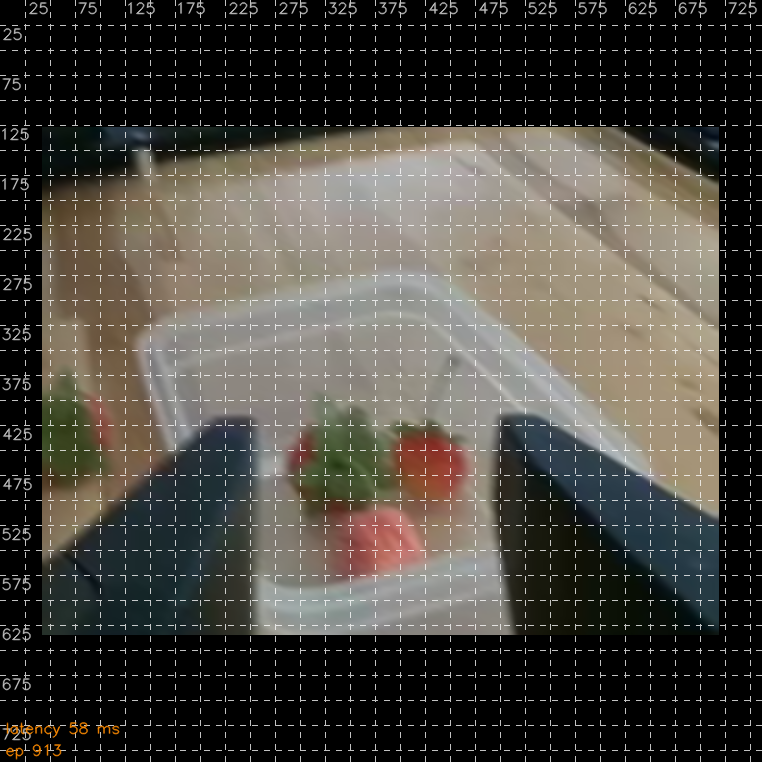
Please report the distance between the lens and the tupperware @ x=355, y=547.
About 14.4 inches.
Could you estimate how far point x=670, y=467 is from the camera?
About 16.1 inches.
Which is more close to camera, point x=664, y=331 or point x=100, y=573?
Point x=100, y=573.
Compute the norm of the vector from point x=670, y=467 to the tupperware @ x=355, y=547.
About 4.9 inches.
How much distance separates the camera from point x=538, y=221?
About 23.9 inches.
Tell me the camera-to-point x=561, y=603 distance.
About 3.5 inches.
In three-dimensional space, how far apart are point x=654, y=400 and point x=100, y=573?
About 15.5 inches.
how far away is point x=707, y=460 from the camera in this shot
About 16.1 inches.
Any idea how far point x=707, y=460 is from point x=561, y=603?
About 13.3 inches.
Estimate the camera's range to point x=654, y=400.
About 17.6 inches.
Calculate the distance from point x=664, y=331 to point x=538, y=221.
About 5.5 inches.
